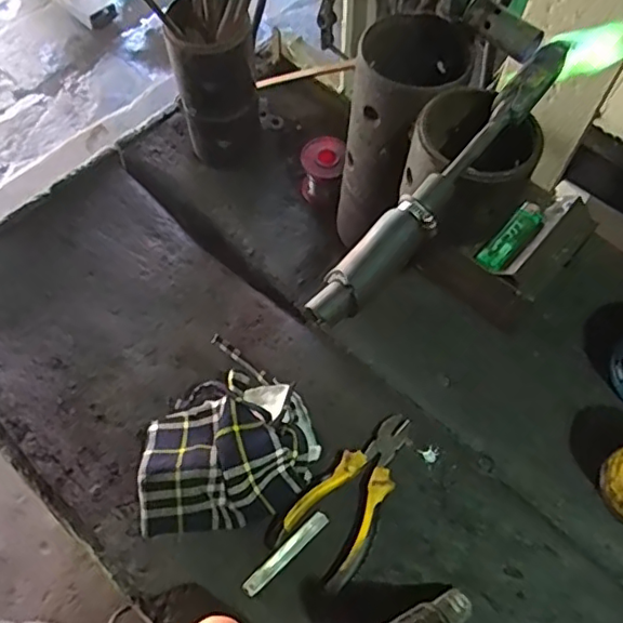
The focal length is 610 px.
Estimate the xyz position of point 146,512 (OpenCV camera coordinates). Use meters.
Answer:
(-0.133, 0.162, 0.496)

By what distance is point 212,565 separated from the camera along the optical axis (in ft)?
1.683

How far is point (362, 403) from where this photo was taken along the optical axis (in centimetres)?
57.9

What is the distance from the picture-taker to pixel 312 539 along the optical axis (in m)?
0.525

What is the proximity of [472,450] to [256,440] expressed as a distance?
0.199 m

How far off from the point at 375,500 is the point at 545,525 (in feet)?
0.491

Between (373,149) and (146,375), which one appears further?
(146,375)

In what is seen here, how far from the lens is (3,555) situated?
129.3 cm

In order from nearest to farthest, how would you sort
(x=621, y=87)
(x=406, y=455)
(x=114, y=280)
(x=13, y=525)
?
(x=406, y=455) < (x=114, y=280) < (x=621, y=87) < (x=13, y=525)

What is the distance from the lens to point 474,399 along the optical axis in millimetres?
586

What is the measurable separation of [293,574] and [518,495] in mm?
207

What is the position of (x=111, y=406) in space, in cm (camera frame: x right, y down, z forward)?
(-18.9, 9.0, 58.4)

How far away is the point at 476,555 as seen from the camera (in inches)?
20.39

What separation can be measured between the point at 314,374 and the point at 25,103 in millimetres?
2200

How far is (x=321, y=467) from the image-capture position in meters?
0.548

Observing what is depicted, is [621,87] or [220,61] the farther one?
[621,87]

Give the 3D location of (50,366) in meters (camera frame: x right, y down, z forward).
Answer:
(-0.256, 0.054, 0.604)

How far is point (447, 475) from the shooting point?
0.547 metres

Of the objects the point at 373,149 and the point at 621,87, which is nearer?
the point at 373,149

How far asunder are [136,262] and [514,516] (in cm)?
44.5

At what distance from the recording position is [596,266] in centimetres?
64.2

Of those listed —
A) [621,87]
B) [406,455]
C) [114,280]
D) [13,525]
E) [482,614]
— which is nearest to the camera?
[482,614]

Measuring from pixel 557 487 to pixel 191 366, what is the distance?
355mm
